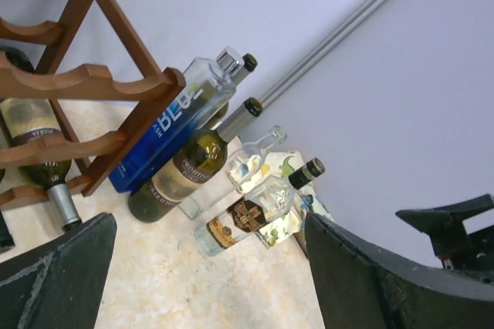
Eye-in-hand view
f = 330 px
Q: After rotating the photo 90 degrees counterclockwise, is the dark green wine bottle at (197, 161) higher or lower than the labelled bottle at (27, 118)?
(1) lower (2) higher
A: 2
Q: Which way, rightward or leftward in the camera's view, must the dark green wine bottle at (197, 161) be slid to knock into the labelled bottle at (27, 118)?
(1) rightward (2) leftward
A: 2
